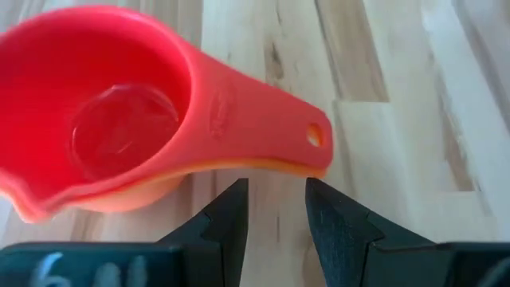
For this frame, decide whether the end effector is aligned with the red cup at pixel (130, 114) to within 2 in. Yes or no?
no

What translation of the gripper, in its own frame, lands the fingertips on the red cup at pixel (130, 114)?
3.1 in left, 0.9 in up, 1.6 in forward

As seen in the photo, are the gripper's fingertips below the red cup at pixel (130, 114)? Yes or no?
yes

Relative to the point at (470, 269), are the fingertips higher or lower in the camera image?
higher

